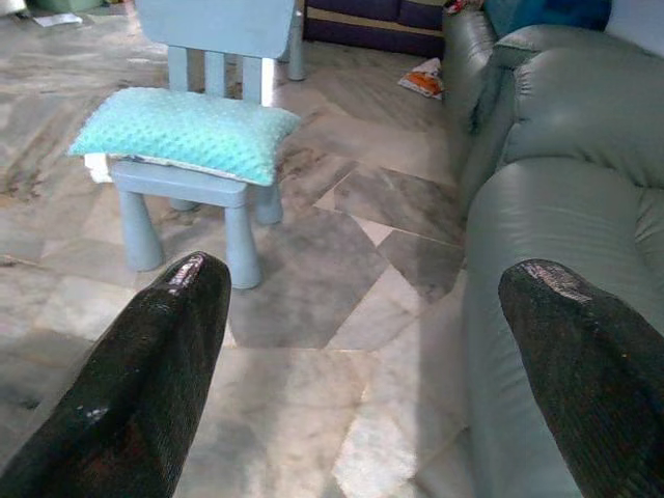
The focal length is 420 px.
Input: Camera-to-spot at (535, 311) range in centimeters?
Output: Looks like 8.6 cm.
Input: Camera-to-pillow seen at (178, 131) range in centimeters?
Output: Looks like 81.5 cm.
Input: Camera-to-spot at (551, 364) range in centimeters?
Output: Looks like 8.1 cm.
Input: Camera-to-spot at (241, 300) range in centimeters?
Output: Looks like 96.4 cm.
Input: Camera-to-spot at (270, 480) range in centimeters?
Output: Looks like 71.2 cm.
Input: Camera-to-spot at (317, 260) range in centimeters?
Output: Looks like 107.9 cm.
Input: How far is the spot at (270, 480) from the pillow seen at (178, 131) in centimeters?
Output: It's about 65.7 cm.
